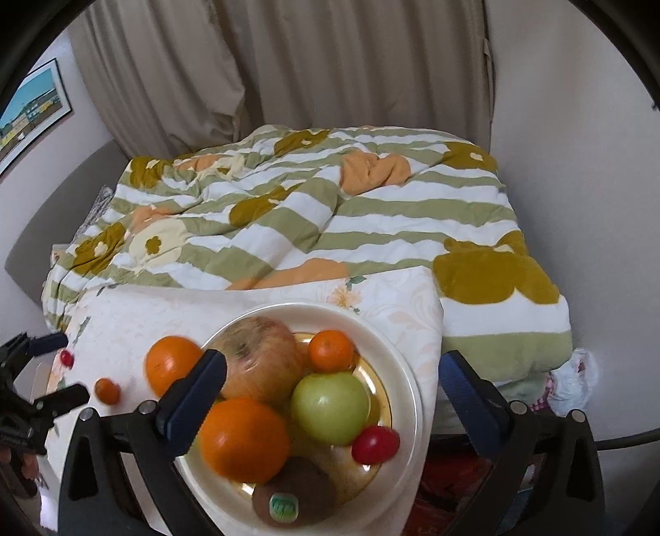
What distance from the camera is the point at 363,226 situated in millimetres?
591

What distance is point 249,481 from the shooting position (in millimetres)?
108

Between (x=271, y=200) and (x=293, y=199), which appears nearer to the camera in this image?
(x=293, y=199)

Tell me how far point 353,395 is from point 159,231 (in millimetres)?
819

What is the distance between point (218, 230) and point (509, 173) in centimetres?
104.3

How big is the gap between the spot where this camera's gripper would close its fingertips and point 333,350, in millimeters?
57

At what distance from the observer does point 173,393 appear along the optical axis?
6.9 cm

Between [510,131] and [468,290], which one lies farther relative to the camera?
[510,131]

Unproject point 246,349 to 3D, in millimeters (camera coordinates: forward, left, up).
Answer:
(158, 56, -45)

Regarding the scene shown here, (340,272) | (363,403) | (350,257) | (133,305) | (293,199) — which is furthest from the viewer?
(293,199)

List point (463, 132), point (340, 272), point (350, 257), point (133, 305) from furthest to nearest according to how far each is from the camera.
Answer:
point (463, 132) → point (350, 257) → point (340, 272) → point (133, 305)

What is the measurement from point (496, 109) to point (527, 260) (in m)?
0.845

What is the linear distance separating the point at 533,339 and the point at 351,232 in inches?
17.43

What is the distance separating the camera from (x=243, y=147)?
0.972 meters

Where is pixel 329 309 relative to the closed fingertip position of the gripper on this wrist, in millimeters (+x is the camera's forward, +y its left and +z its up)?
(77, 2, 14)

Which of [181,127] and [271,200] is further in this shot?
[181,127]

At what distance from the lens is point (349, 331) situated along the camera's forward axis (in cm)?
20.2

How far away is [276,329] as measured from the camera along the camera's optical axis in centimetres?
17.2

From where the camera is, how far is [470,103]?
2.673 feet

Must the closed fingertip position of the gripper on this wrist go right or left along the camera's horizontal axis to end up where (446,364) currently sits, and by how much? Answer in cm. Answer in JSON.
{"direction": "right", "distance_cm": 5.0}

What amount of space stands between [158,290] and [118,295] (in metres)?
0.103

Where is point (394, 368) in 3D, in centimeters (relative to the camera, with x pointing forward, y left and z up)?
(17.2, -4.7, -6.3)

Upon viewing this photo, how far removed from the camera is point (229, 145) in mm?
1034

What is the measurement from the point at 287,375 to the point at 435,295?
0.149 metres

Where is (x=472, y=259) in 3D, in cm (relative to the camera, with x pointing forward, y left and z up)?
(36.9, -23.3, 3.6)

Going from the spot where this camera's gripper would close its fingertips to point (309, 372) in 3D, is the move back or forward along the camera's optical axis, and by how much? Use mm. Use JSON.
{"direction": "forward", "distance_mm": 52}

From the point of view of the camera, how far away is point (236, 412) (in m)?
0.124
